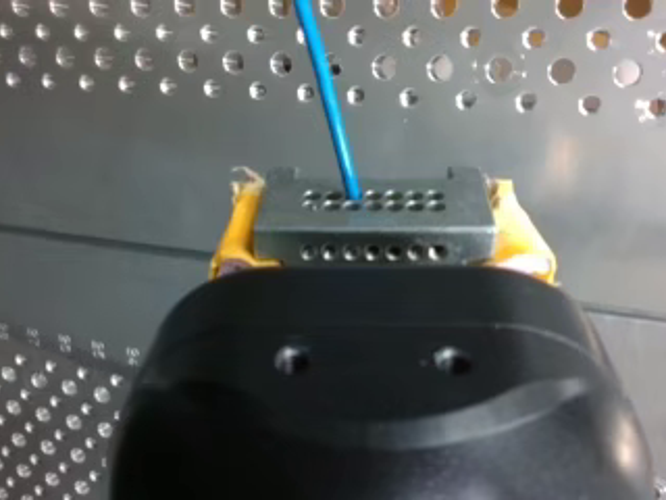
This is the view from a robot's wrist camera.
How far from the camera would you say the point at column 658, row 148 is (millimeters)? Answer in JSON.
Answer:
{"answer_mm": 198}
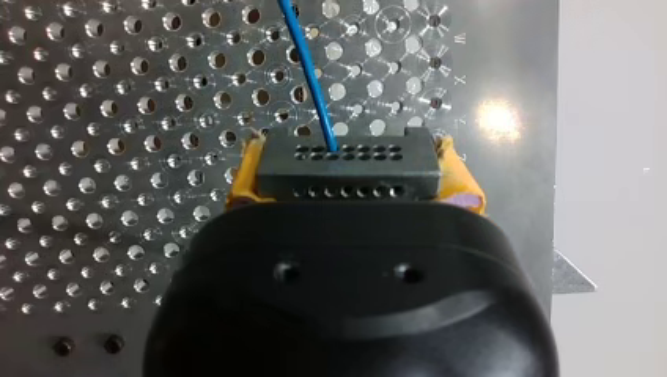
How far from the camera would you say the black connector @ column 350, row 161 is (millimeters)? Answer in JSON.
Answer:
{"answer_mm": 124}
